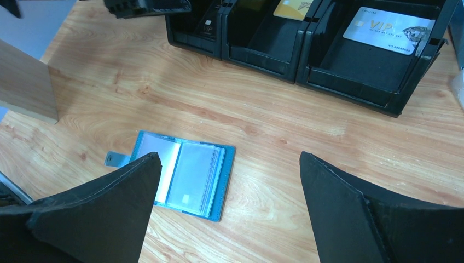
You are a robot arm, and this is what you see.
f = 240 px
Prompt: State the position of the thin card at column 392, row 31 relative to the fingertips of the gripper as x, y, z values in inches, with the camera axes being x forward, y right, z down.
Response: (6.0, 8.5, -5.7)

